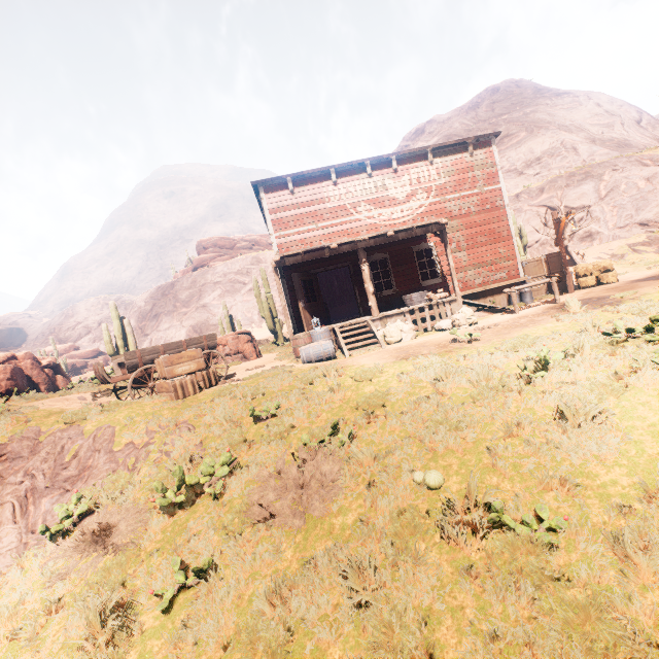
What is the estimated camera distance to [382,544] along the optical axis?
3.50 metres

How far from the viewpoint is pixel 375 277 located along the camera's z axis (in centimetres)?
2162

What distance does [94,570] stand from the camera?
13.9 ft

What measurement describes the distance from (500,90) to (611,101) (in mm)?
14933

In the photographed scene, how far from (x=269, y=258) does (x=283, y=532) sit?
4424cm

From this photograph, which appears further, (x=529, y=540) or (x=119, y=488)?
(x=119, y=488)

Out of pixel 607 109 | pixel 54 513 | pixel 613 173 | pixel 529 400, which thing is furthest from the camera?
pixel 607 109

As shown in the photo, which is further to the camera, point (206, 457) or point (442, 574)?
point (206, 457)

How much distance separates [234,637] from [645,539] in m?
3.76

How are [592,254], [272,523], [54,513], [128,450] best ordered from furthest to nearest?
1. [592,254]
2. [128,450]
3. [54,513]
4. [272,523]

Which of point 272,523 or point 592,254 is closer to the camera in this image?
point 272,523

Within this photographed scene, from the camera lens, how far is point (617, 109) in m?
41.9

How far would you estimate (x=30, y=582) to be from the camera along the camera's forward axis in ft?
15.6

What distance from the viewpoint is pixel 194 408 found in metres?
7.68

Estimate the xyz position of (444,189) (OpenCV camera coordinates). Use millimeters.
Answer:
(4799, -5832, 13773)

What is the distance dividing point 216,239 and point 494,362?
183 ft

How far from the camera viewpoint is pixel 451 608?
9.16 ft

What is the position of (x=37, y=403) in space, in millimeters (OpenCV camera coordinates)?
(-8617, 2173, 9727)

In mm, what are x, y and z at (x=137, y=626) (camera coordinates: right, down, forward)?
(-2050, 3171, 3518)

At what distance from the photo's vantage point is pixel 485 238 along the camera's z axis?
45.8 ft

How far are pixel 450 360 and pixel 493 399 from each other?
208 cm

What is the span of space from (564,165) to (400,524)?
42.0 metres

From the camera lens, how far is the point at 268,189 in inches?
518
